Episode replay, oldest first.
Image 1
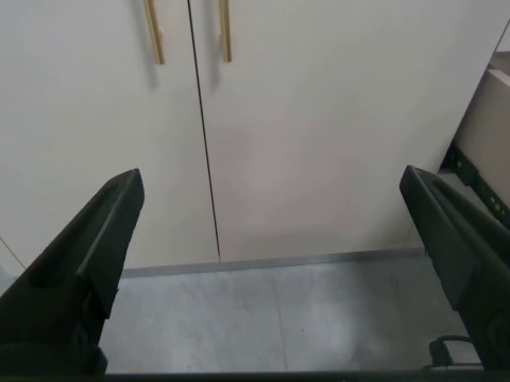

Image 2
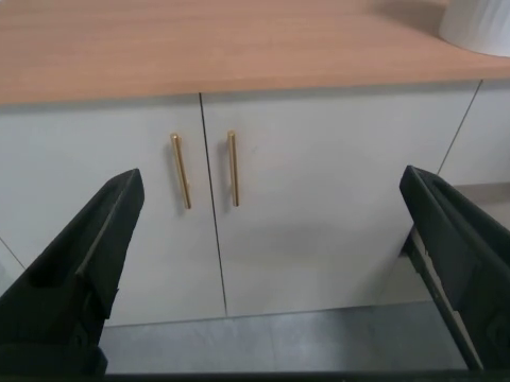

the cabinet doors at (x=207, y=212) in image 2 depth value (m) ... 0.619
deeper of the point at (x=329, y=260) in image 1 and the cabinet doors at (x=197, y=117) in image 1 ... point at (x=329, y=260) in image 1
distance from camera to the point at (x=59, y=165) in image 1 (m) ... 0.519
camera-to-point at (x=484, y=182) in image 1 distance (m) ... 0.540
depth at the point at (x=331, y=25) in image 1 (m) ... 0.427
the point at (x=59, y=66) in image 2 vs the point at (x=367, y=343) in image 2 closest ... point at (x=59, y=66) in image 2
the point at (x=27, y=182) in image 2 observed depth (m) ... 0.525
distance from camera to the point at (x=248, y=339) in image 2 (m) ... 0.964
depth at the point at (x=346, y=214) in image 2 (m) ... 0.674
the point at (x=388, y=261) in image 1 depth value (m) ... 0.876
